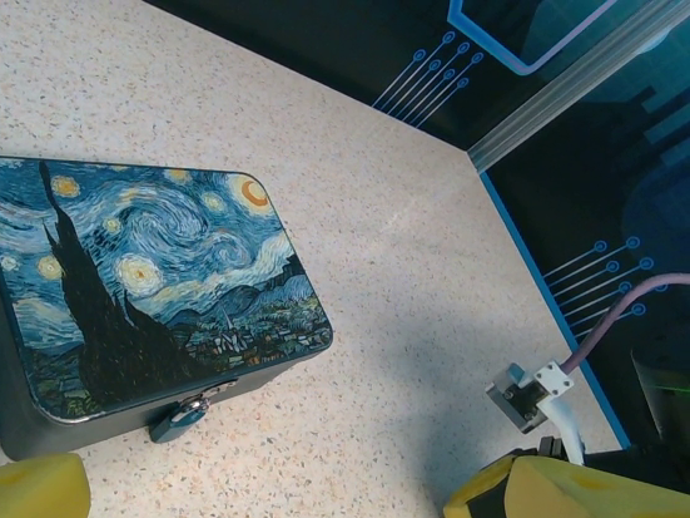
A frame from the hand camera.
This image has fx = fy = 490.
State whether the painted tin at [139, 289] appears left or right of the gripper.
Left.

hmm, the padlock at [184, 417]... left of my hand or right?
Left.

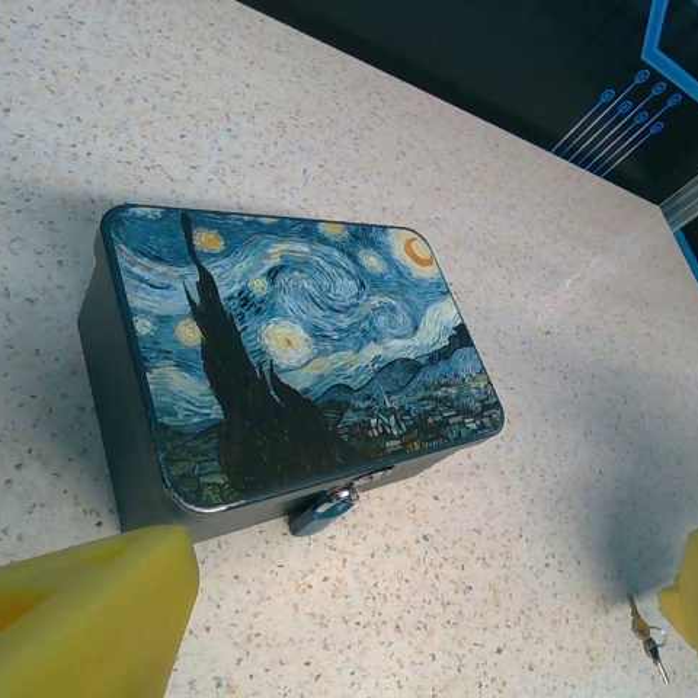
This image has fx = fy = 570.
State whether the small dark padlock at [323, 509] appears left or right of the gripper.
Left.

hmm, the starry-night tin at [291, 356]... left of my hand or right?
Left.

